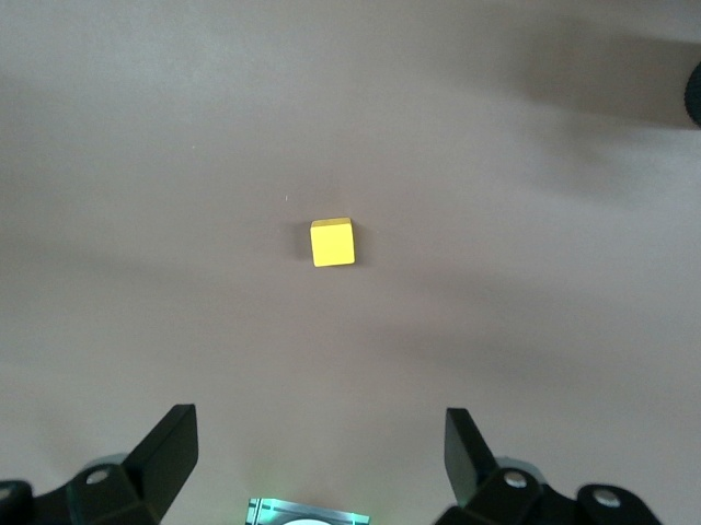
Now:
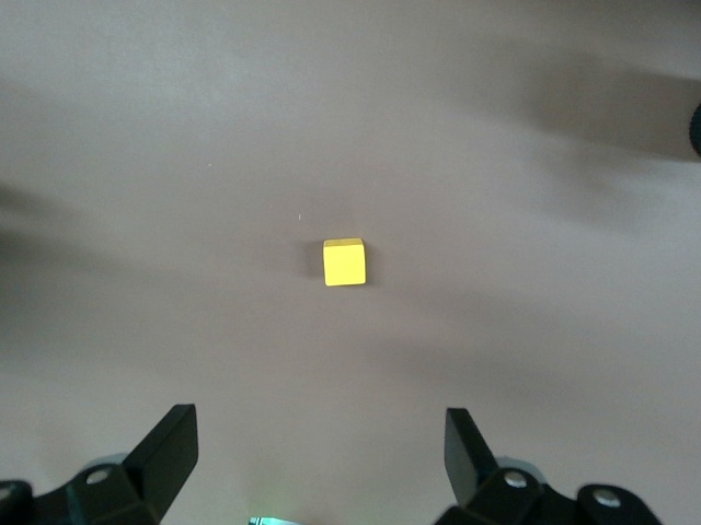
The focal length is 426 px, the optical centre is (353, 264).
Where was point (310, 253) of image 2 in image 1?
[298, 234]
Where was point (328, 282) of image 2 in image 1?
[316, 263]
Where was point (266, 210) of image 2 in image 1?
[253, 192]
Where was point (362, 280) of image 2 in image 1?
[351, 260]
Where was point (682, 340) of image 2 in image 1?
[679, 313]
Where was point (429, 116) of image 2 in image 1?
[415, 90]
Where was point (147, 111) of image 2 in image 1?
[127, 93]
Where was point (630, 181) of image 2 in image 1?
[624, 151]
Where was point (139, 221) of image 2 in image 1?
[125, 207]
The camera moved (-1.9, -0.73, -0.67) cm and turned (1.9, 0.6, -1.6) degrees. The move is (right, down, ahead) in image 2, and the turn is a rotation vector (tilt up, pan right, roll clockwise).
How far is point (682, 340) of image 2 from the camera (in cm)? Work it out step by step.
Same point in image 1: (679, 313)
Lens distortion: small
Corrected for the turn = (679, 313) rotated by (-1.9, -0.6, 1.6) degrees = (672, 336)
Parallax in x = 672 - 682 = -10 px
Pixels from centre = 672 - 353 = 319 px
Depth = (focal length × move right - pixels from centre × move ahead) / parallax = (426 × (-1.9) - 319 × (-0.67)) / (-10) = (-809.4 - (-213.73)) / (-10) = -595.67 / (-10) = 59.6 cm
